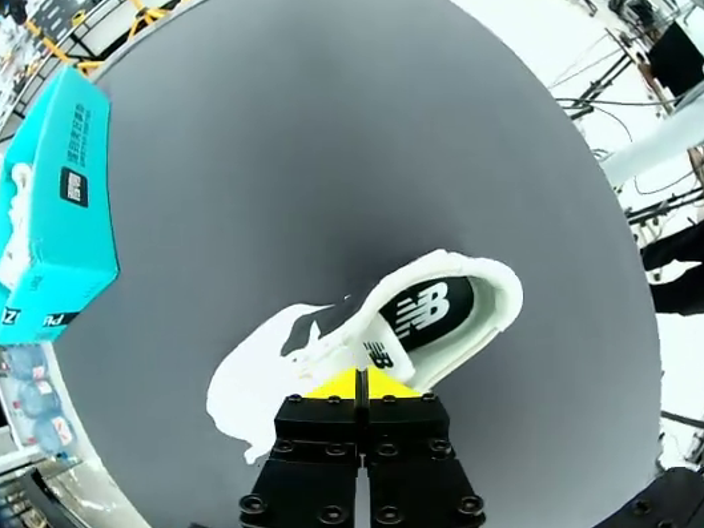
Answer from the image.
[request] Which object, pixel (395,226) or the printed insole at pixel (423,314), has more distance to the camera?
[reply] Pixel (395,226)
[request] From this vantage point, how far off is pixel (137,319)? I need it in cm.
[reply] 27.9 cm
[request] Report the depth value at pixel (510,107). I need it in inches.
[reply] 11.7 in
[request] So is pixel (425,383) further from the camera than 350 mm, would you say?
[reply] No
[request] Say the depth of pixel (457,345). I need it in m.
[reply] 0.200 m
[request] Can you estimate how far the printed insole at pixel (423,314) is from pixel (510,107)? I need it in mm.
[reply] 311 mm
